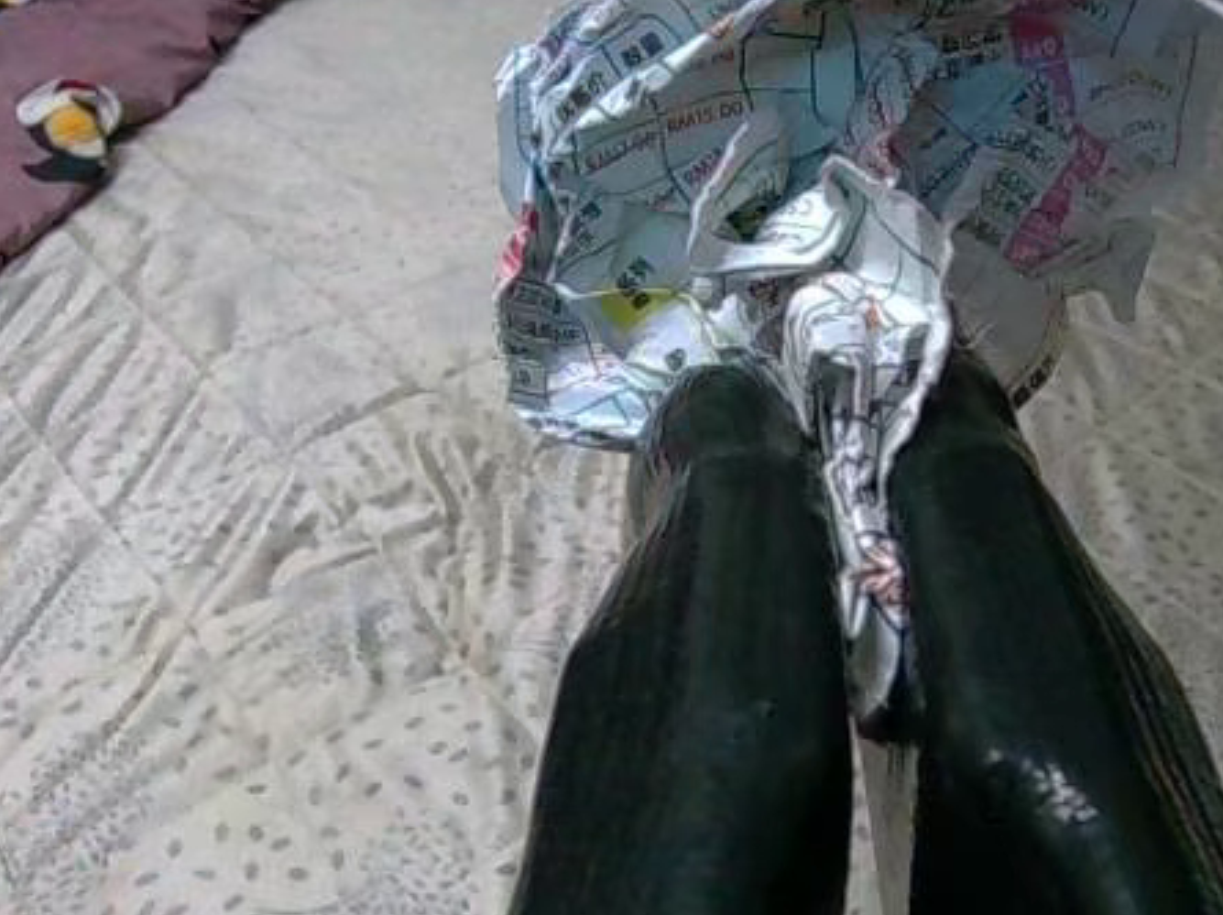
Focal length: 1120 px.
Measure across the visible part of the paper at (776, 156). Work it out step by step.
Actual span ≈ 6.7 cm
Opposite edges: (546, 30), (1059, 312)
Span in the image = √((1059 - 546)² + (312 - 30)²) = 585 px
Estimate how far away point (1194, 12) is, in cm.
11.5
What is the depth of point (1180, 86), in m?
0.121
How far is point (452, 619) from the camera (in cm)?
53.6
